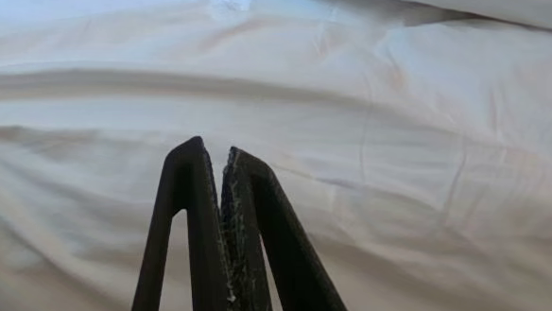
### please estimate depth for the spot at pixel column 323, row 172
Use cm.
approximately 36.1 cm

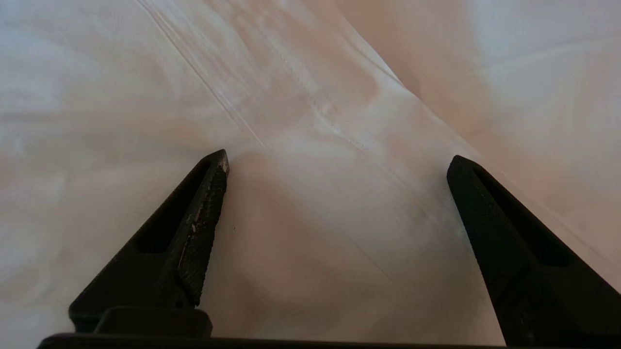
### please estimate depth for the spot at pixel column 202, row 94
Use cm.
approximately 13.0 cm

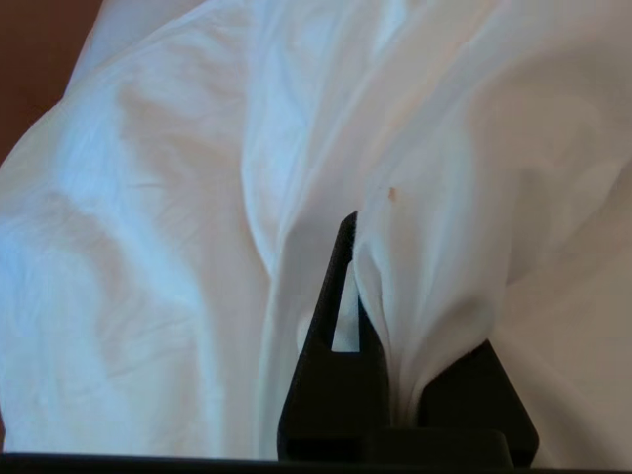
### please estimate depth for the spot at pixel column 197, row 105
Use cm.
approximately 33.2 cm

